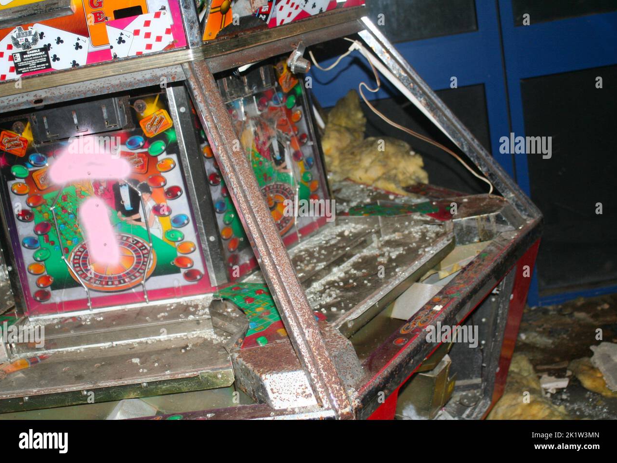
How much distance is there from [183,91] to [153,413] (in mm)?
901

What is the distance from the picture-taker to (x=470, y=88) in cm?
285

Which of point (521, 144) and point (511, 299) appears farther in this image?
point (521, 144)

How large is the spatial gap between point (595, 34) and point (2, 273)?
106 inches

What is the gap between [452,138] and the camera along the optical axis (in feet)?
6.70

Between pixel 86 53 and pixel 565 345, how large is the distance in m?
2.50

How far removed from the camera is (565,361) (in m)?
2.69

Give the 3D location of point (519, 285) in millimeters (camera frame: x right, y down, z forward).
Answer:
(752, 191, 2030)

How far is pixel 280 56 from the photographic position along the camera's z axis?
6.44 feet

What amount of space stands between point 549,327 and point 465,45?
150 centimetres

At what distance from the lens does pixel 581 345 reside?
9.07 feet

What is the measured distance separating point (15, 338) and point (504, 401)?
1.83 m

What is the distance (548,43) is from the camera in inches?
106

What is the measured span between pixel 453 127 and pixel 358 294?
2.51 feet

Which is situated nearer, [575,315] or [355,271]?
[355,271]

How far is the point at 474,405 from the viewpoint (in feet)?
7.14

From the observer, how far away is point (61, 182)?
5.62 ft

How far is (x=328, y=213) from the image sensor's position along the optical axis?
2205mm

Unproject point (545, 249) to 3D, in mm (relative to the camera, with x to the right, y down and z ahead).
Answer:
(1285, 99, 3086)

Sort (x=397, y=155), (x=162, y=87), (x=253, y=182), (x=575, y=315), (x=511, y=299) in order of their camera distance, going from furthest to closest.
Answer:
(x=575, y=315) → (x=397, y=155) → (x=511, y=299) → (x=162, y=87) → (x=253, y=182)

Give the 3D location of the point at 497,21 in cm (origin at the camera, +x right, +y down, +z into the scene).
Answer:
(90, -100, 270)

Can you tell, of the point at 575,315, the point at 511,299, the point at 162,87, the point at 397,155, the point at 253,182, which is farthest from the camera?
the point at 575,315
